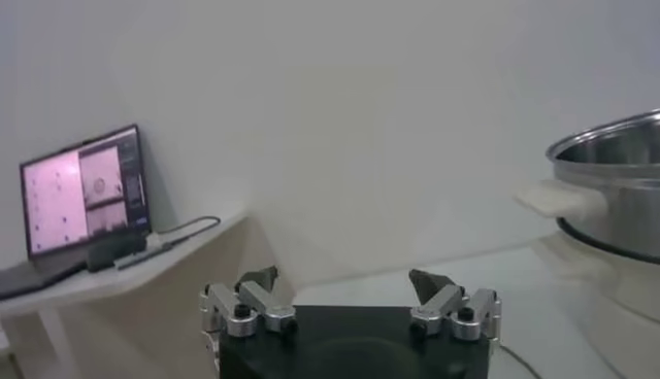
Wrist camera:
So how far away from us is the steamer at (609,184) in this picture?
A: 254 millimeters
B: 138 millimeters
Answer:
A: 254 millimeters
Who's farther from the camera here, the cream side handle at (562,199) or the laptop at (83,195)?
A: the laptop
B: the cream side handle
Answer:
A: the laptop
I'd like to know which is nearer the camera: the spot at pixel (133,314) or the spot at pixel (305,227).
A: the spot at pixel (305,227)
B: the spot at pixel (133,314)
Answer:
A: the spot at pixel (305,227)
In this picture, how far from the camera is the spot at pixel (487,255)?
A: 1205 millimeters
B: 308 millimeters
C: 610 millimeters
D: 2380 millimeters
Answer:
C: 610 millimeters
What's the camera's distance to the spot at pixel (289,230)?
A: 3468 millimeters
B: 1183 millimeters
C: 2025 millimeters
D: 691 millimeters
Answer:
D: 691 millimeters
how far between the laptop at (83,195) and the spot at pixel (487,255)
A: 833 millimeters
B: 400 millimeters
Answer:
A: 833 millimeters
